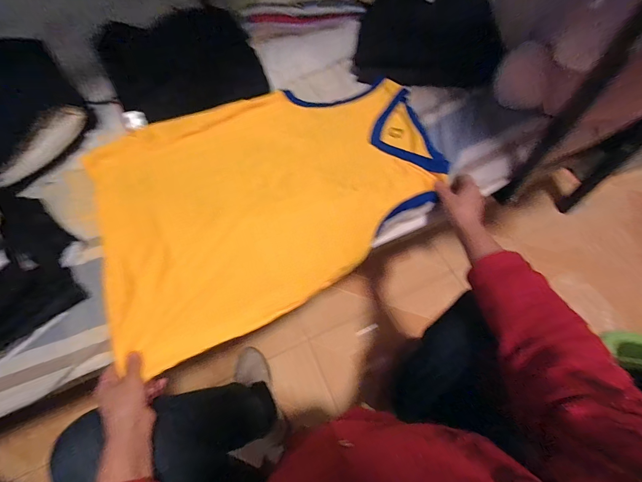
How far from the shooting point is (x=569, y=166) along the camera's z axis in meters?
1.055

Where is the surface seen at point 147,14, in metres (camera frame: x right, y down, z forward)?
(-0.450, -0.586, 0.779)

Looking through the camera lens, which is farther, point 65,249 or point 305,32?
point 305,32

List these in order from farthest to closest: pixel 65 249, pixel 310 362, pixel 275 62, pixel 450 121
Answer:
pixel 310 362 > pixel 275 62 > pixel 450 121 > pixel 65 249

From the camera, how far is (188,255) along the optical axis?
20.64 inches

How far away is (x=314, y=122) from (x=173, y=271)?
398 millimetres

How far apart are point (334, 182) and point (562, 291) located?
3.326 feet

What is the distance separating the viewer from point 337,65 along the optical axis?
725 mm

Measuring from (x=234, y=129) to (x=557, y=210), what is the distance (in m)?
1.113

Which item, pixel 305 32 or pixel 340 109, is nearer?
pixel 340 109

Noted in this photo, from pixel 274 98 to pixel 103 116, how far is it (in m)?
0.362

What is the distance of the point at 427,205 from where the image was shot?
0.569 metres

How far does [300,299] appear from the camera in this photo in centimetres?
55.9

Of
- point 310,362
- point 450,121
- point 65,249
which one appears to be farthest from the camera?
point 310,362

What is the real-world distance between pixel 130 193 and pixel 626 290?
1381mm

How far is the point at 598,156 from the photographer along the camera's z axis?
918 mm

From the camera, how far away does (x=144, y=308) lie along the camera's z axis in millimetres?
473

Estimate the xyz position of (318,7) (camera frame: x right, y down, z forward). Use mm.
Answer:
(-6, -568, 733)

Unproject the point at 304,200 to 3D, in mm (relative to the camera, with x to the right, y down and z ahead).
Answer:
(-31, -77, 567)

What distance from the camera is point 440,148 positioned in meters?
0.584

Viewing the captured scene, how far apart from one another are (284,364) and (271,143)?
58.8 centimetres

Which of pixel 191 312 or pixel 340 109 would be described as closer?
pixel 191 312

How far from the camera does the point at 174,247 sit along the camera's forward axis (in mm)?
519
